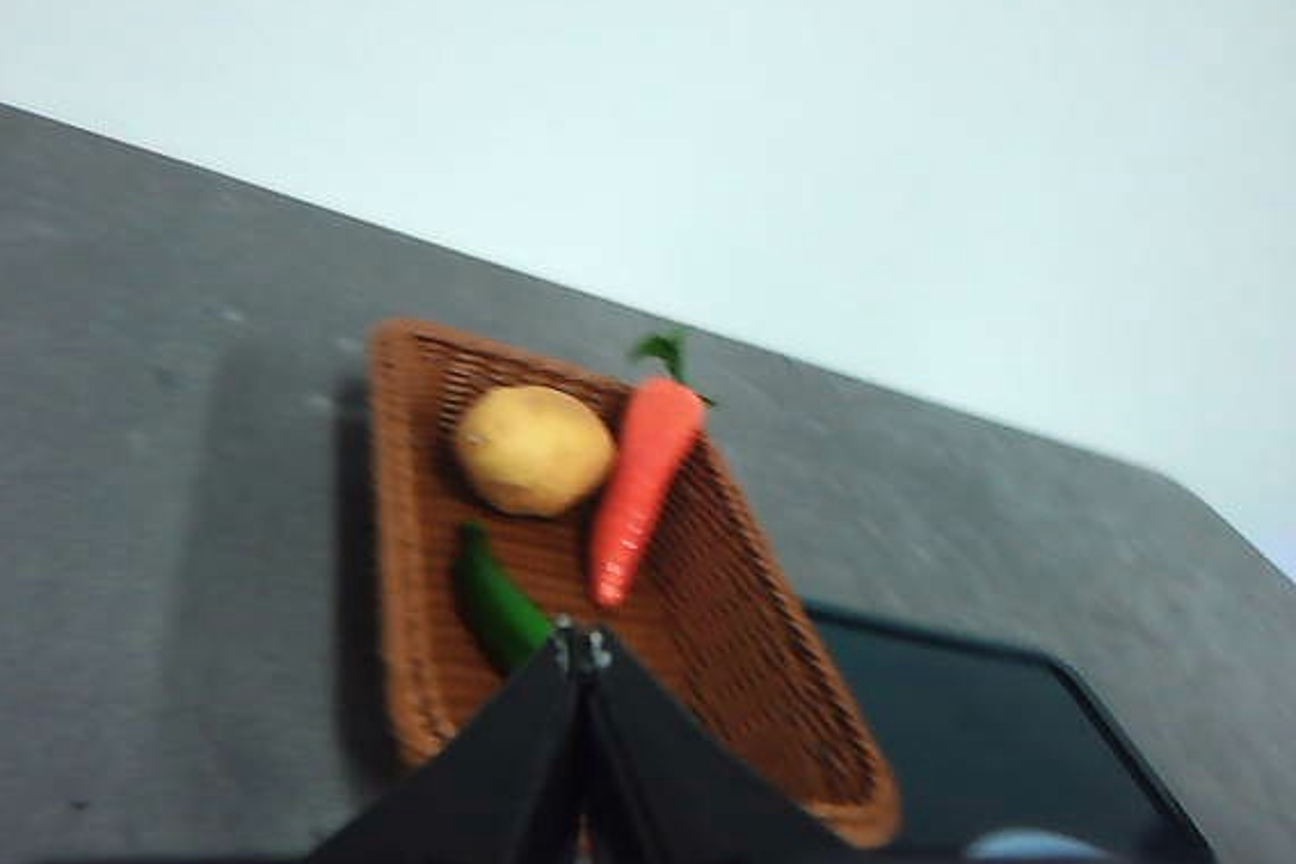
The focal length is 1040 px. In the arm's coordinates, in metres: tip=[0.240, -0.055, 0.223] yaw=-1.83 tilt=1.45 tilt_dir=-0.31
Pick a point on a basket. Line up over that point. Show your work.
Basket: at (748, 654)
Going straight down, the gripper lands: below the image
Error right in the image ≈ 0.152 m
Error up in the image ≈ 0.269 m
Image right, in the arm's axes = (cos(yaw), sin(yaw)) = (cos(-1.83), sin(-1.83)) = (-0.256, -0.967)
Image up, in the arm's axes = (-sin(yaw), cos(yaw)) = (0.967, -0.256)
Move = error right × image right + error up × image up = 0.152 × (-0.256, -0.967) + 0.269 × (0.967, -0.256) = (0.221, -0.216) m
New position = tip + move = (0.240, -0.055) + (0.221, -0.216) = (0.461, -0.271) m
Distance to move = √(0.221² + (-0.216)²) = 0.309 m
Lined up before moving (within 0.02 m)? 0.309 ≥ 0.02, so no
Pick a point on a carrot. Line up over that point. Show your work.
Carrot: at (645, 483)
Going straight down, the gripper lands: below the image
Error right in the image ≈ 0.100 m
Error up in the image ≈ 0.357 m
Image right, in the arm's axes = (cos(yaw), sin(yaw)) = (cos(-1.83), sin(-1.83)) = (-0.256, -0.967)
Image up, in the arm's axes = (-sin(yaw), cos(yaw)) = (0.967, -0.256)
Move = error right × image right + error up × image up = 0.100 × (-0.256, -0.967) + 0.357 × (0.967, -0.256) = (0.320, -0.188) m
New position = tip + move = (0.240, -0.055) + (0.320, -0.188) = (0.560, -0.243) m
Distance to move = √(0.320² + (-0.188)²) = 0.371 m
Lined up before moving (within 0.02 m)? 0.371 ≥ 0.02, so no
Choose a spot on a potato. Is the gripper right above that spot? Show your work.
Potato: at (531, 451)
Going straight down, the gripper lands: below the image
Error right in the image ≈ 0.036 m
Error up in the image ≈ 0.336 m
Image right, in the arm's axes = (cos(yaw), sin(yaw)) = (cos(-1.83), sin(-1.83)) = (-0.256, -0.967)
Image up, in the arm's axes = (-sin(yaw), cos(yaw)) = (0.967, -0.256)
Move = error right × image right + error up × image up = 0.036 × (-0.256, -0.967) + 0.336 × (0.967, -0.256) = (0.316, -0.121) m
New position = tip + move = (0.240, -0.055) + (0.316, -0.121) = (0.556, -0.176) m
Distance to move = √(0.316² + (-0.121)²) = 0.338 m
Lined up (within 0.02 m)? 0.338 ≥ 0.02, so no
